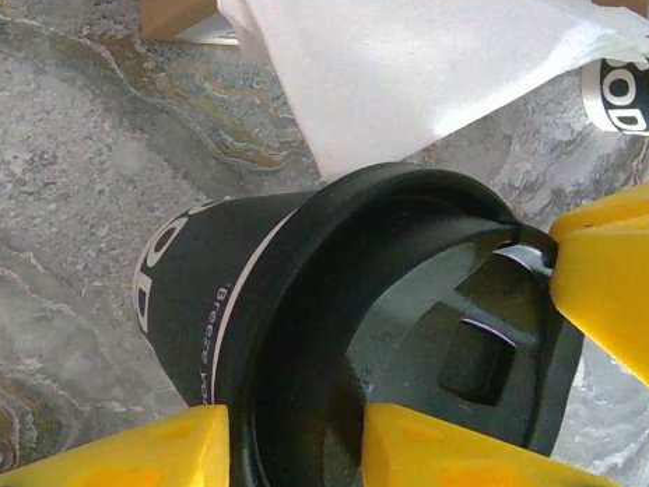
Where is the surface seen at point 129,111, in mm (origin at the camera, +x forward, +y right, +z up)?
(181, -66, 45)

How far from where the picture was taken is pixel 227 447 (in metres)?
0.09

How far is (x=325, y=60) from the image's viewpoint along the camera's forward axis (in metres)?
0.12

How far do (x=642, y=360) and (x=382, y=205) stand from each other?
5.2 centimetres

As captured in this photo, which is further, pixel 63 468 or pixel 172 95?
pixel 172 95

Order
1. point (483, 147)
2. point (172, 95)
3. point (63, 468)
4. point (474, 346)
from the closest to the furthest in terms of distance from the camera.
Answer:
point (63, 468), point (474, 346), point (172, 95), point (483, 147)

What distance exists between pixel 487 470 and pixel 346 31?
107 millimetres

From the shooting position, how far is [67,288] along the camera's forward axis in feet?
0.58

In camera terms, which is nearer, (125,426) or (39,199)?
(39,199)

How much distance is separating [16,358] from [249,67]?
5.13 inches

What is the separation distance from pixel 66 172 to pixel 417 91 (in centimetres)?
11.3

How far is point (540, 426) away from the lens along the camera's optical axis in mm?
131

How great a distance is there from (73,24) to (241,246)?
0.361 ft

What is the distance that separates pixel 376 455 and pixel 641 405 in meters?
0.42

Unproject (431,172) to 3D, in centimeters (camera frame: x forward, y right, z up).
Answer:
(11.2, 2.1, 1.4)

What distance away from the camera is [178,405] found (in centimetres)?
20.6

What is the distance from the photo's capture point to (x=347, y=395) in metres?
0.09

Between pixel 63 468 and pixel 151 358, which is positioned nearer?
pixel 63 468

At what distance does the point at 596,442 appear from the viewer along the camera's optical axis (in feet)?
1.28

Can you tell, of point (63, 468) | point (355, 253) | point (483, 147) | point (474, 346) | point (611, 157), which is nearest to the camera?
point (63, 468)

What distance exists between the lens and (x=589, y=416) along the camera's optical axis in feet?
1.25

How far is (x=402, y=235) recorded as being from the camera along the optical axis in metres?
0.10

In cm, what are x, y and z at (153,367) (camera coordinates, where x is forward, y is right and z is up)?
(19.8, -6.3, -4.5)
